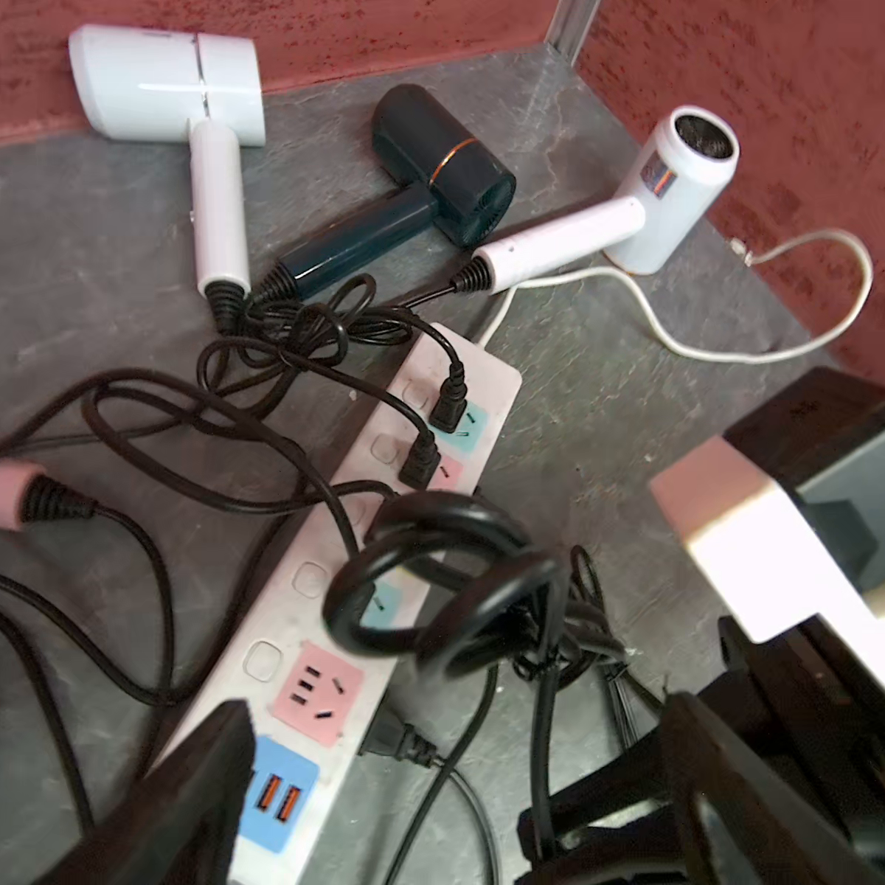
### What forward advance puts the fingertips level with the white power strip located at column 288, row 612? Use millimeters.
approx. 128 mm

### How far must I translate sideways so my jaws align with the white power strip located at column 288, row 612? Use millimeters.
86 mm to the left

